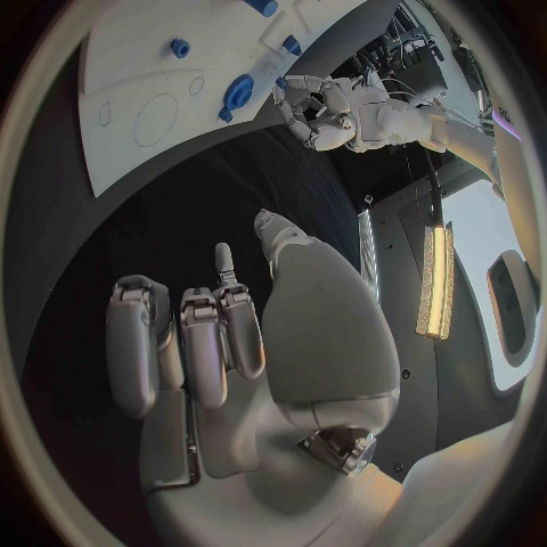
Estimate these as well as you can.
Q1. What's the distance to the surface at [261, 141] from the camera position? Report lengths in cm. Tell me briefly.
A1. Approximately 49cm.

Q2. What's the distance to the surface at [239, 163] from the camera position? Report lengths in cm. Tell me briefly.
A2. Approximately 39cm.

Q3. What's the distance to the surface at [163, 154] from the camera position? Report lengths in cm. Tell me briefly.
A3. Approximately 20cm.

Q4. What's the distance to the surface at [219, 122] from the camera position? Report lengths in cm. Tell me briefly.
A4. Approximately 24cm.

